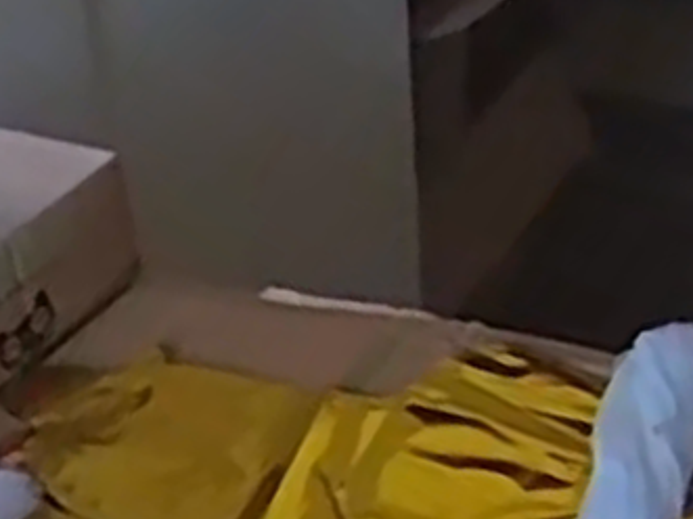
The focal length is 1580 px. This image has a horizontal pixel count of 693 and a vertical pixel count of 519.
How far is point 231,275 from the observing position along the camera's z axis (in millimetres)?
1322

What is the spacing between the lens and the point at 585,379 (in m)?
0.76

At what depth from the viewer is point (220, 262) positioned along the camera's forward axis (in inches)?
51.69

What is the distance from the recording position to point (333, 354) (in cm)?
80.4

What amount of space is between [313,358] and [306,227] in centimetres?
55.3

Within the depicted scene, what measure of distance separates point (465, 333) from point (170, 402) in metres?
0.15

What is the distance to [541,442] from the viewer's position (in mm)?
703

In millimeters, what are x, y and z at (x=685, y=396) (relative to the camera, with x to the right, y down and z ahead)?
(150, 61, 703)

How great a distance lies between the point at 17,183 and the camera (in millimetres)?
850

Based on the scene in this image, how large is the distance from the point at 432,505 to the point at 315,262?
0.71 m

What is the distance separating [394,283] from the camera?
1409mm

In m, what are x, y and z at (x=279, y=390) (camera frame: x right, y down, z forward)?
(-0.032, 0.063, 0.759)

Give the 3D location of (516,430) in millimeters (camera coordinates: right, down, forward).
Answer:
(76, 76, 707)

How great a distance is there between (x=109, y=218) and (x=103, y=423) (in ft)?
0.39

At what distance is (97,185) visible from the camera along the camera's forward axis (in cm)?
79.9

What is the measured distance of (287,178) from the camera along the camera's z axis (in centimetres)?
132.9
